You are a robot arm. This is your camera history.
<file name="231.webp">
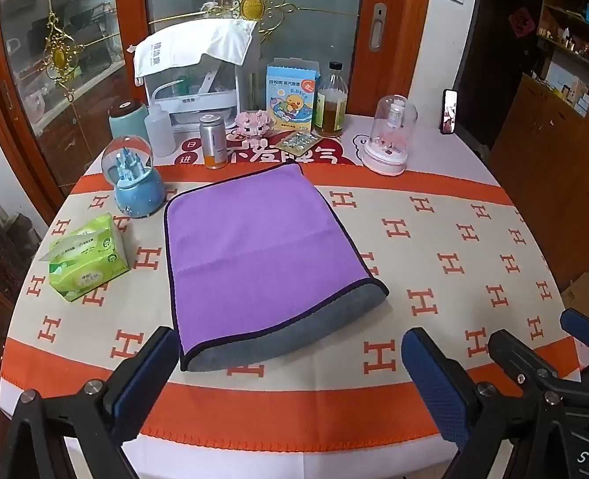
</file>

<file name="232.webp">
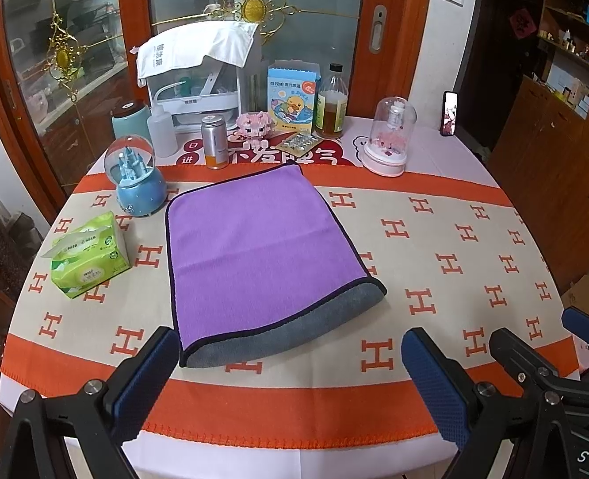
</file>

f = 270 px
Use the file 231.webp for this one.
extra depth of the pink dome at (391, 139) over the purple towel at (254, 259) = 0.12 metres
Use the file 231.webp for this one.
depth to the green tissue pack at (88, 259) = 0.32 metres
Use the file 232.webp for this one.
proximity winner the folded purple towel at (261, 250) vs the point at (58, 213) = The folded purple towel at (261, 250)
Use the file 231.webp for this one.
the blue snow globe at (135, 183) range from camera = 0.41 metres
